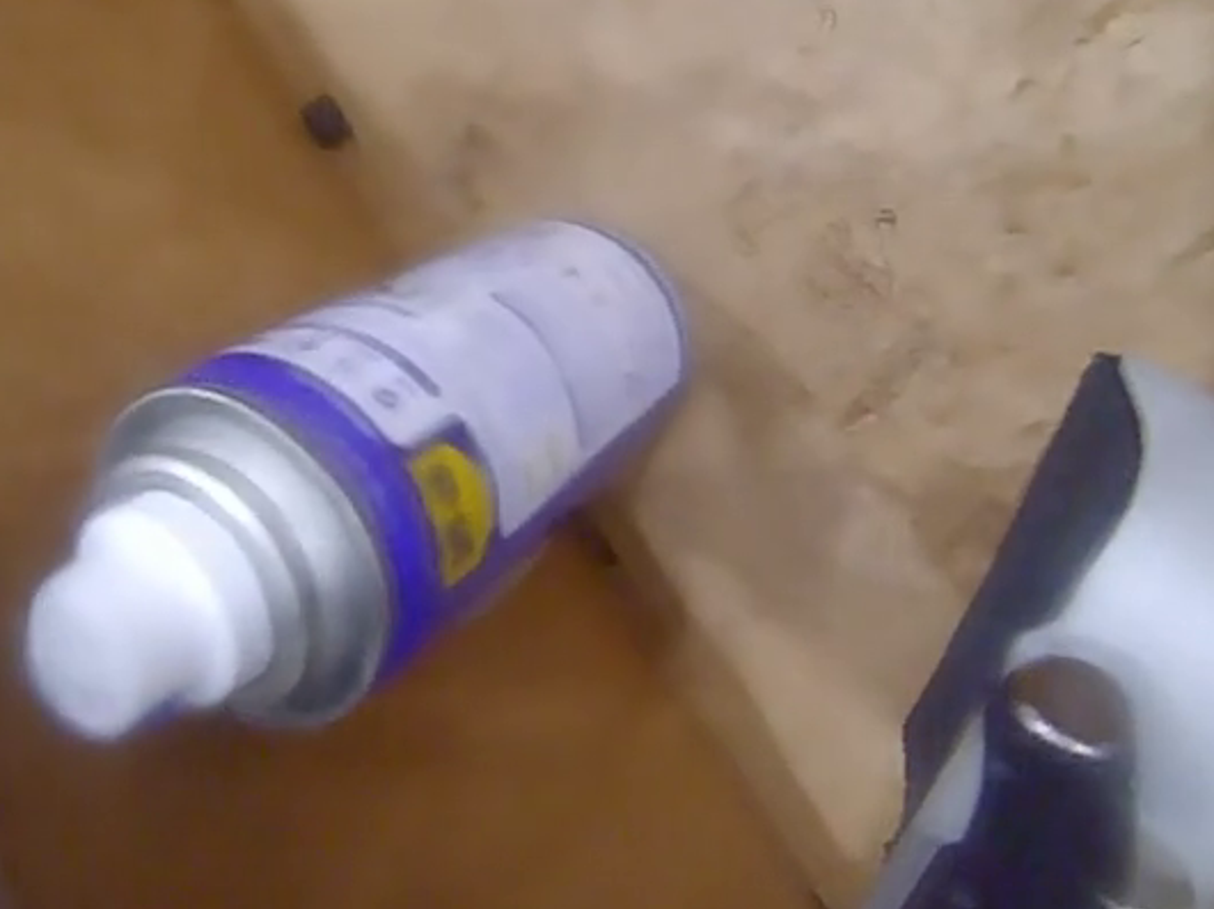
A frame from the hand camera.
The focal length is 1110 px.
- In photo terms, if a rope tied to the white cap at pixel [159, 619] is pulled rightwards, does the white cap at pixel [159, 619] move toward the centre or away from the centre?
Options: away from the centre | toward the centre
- toward the centre
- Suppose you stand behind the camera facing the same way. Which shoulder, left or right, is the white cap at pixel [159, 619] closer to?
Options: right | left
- left
